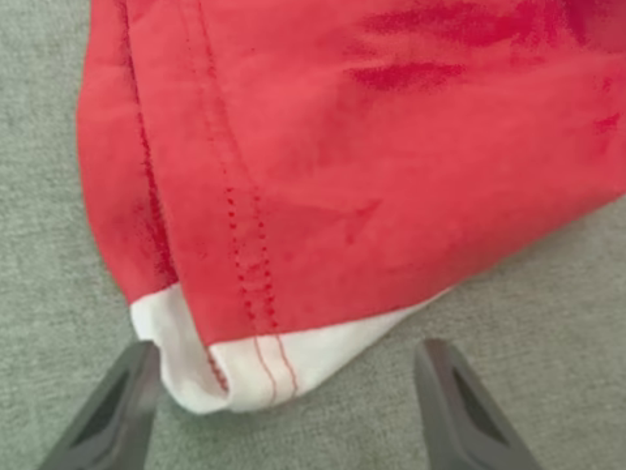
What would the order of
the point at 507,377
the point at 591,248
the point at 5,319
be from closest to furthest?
the point at 5,319
the point at 507,377
the point at 591,248

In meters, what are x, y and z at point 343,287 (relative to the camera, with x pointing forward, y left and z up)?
(0.135, -0.007, -0.011)

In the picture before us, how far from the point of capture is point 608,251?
16.2 centimetres

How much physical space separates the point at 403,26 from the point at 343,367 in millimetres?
94

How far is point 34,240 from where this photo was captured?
0.123m

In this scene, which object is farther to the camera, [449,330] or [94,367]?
[449,330]

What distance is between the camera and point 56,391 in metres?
0.111

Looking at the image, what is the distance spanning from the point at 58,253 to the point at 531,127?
116mm

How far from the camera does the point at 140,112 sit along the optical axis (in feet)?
0.467

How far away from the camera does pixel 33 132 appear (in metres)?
0.138

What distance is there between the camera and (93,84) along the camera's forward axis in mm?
147

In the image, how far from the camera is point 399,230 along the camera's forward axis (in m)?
0.141

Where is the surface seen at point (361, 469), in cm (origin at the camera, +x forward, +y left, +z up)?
(12.0, -1.0, -4.6)

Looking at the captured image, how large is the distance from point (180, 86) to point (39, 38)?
3.8cm

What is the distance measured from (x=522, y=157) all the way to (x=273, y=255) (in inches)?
2.66

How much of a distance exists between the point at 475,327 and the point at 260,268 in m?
0.051

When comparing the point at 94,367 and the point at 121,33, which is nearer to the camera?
the point at 94,367

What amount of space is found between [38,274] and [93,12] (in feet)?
0.245

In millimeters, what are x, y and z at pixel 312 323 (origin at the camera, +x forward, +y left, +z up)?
(130, 0, -18)

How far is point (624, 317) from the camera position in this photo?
0.508 ft

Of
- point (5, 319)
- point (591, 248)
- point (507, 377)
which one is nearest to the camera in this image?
point (5, 319)

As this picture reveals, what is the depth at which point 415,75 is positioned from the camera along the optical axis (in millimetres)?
171
